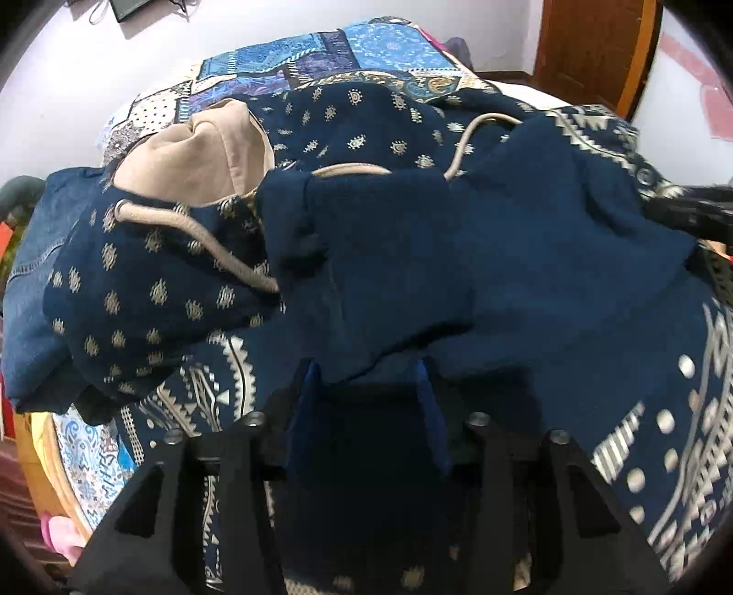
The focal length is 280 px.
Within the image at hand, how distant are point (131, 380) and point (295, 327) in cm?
11.6

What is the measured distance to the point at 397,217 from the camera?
0.109 meters

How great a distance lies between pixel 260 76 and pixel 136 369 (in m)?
0.474

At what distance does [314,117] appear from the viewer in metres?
0.161

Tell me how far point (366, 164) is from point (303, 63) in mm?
416

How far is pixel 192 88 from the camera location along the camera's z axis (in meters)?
0.322

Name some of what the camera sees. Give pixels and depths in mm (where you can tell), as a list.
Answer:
- beige drawstring (220, 247): 114 mm
- hooded sweatshirt (390, 256): 111 mm
- wooden door (591, 46)

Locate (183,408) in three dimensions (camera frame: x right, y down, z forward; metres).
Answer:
(-0.115, 0.070, 0.138)

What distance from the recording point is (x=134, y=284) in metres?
0.099

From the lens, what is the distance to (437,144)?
155mm

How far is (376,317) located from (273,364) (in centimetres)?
6.3

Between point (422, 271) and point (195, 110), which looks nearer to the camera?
point (422, 271)

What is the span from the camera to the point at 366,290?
0.370ft

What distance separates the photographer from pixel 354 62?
14.86 inches

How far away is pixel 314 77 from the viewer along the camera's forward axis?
0.351 m

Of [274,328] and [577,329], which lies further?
[274,328]

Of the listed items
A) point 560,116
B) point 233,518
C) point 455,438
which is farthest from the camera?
point 560,116

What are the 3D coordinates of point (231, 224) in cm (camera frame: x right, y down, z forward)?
(-6.3, -3.3, 11.7)
